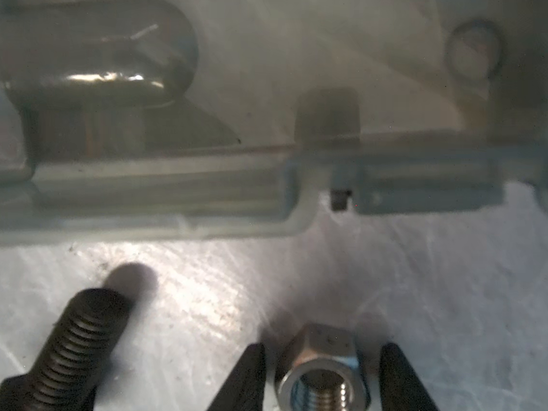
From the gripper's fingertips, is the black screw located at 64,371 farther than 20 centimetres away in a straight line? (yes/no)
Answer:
no
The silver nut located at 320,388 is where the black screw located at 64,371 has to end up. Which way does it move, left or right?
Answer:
right
